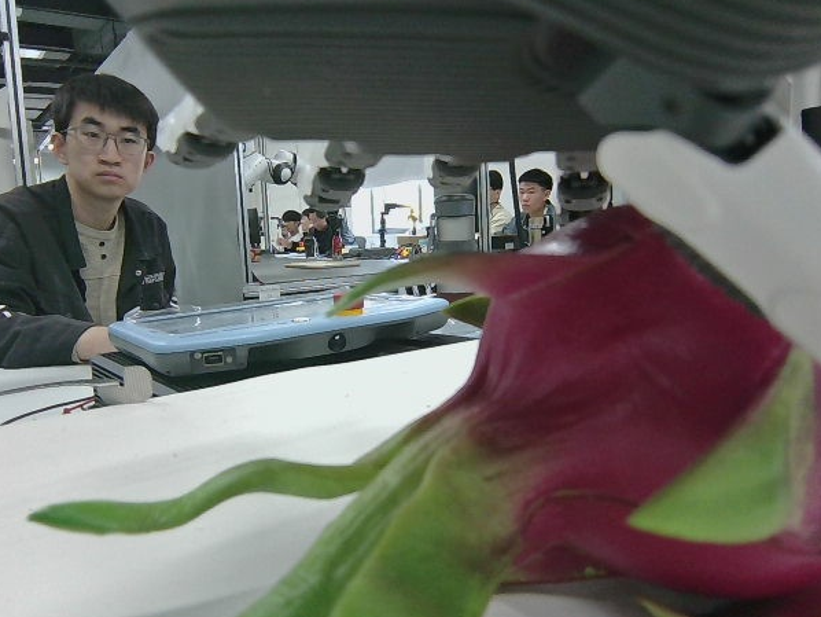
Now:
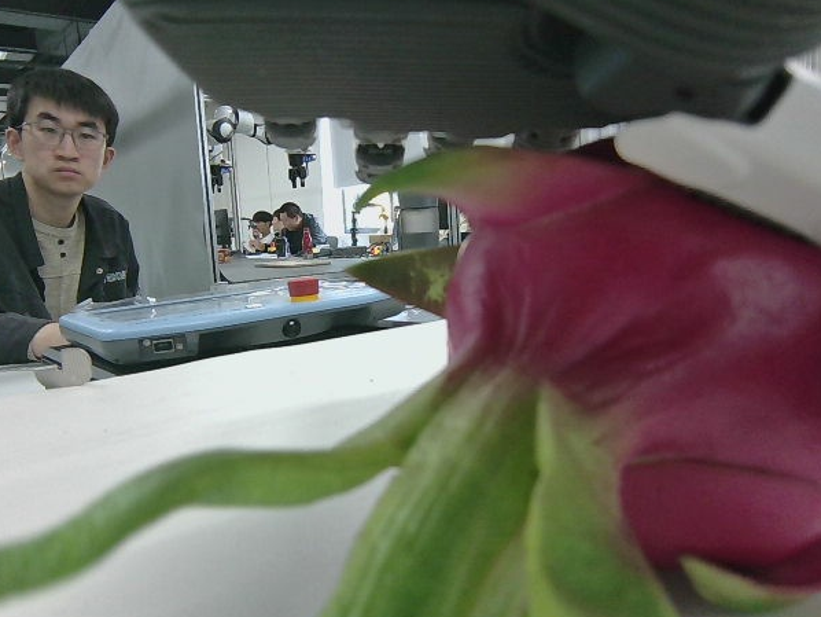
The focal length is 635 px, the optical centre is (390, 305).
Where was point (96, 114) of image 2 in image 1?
[139, 120]
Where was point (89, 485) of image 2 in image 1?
hidden
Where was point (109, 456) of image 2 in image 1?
[183, 484]
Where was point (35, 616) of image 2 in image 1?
out of view
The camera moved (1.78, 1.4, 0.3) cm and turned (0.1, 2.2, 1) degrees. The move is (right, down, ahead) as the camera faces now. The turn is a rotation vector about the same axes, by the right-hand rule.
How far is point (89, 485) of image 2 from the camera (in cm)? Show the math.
Same point in image 1: hidden, so can't triangulate
Depth by eye ~ 21.3 cm
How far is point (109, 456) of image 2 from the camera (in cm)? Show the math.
Same point in image 1: (183, 484)
Lens distortion: small
Corrected for the turn = (183, 484) rotated by (-0.1, -2.2, -1) degrees = (159, 491)
Disparity in x = 159 - 109 = 50 px
Pixels from centre = 159 - 390 = -231 px
Depth = (focal length * move right - pixels from centre * move ahead) / disparity = (635 * 1.78 - (-231) * 0.3) / 50 = (1130.3 - (-69.3)) / 50 = 1199.6 / 50 = 24.0 cm
